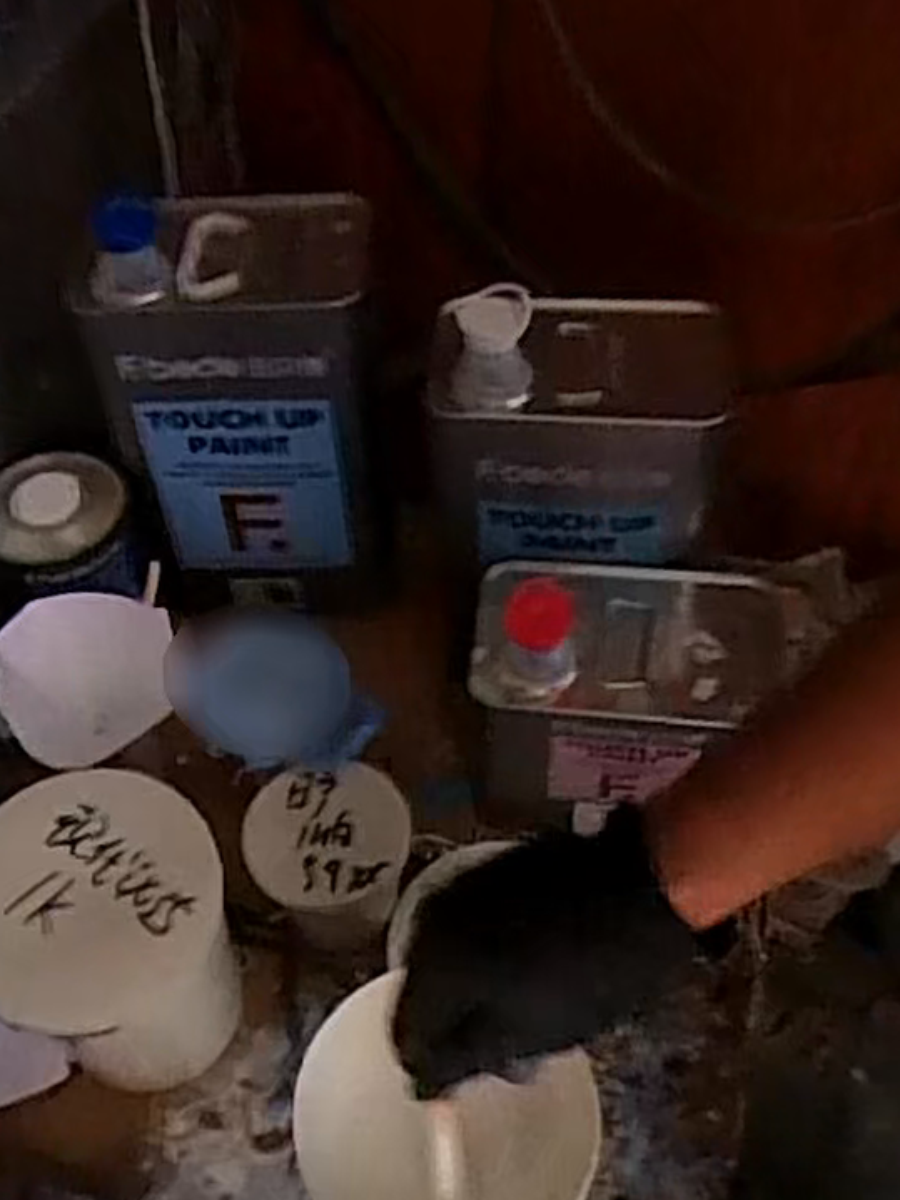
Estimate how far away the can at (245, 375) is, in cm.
81.8
